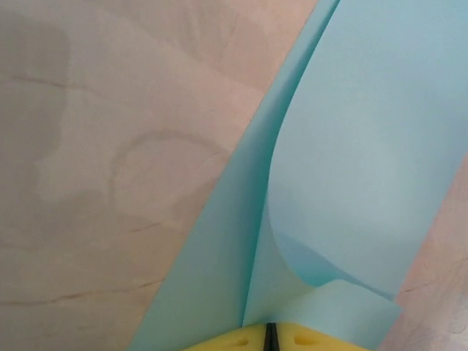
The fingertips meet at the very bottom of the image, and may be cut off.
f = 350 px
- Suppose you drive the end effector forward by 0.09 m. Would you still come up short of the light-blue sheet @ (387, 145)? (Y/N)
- N
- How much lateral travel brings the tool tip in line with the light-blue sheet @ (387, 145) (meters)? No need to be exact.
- right: 0.04 m
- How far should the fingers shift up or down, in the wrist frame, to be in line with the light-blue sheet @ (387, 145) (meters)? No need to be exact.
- up: 0.04 m
